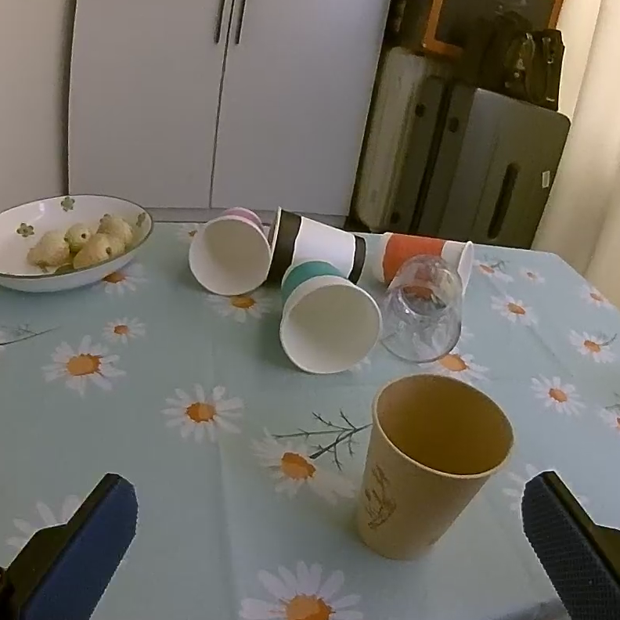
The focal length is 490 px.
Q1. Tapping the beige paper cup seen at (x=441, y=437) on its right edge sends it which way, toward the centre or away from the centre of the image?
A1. Toward the centre

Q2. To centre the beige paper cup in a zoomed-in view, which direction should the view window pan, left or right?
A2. Right

